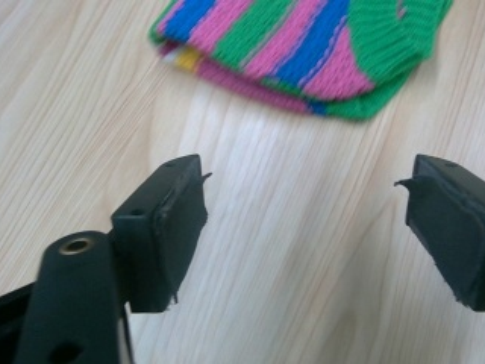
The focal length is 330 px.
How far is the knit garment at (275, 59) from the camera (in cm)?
17.4
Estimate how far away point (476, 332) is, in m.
0.121
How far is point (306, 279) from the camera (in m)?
0.139
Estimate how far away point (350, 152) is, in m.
0.152
